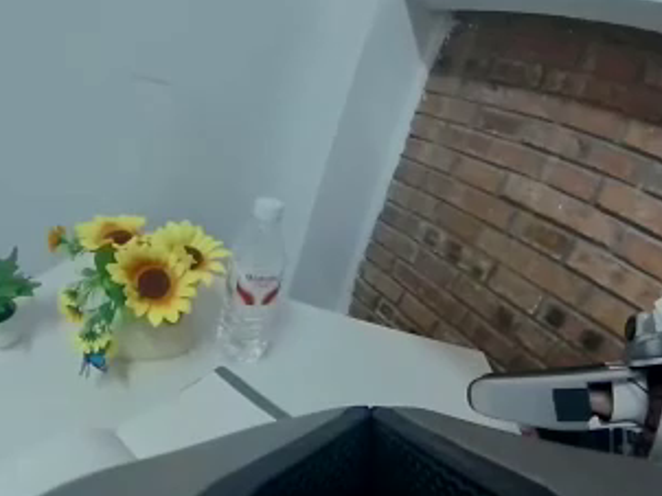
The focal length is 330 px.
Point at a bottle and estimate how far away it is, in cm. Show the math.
Position in the image: (257, 262)
Endpoints: (228, 275), (282, 284)
Apparent size = sqrt((282 - 228)^2 + (284 - 275)^2) = 55 px
True size: about 6.3 cm
Distance from the camera = focal length * true size / apparent size = 330 * 6.3 / 55 = 37.8 cm
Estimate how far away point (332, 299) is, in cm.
94.8
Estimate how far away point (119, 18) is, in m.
0.454
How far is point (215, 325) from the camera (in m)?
0.462
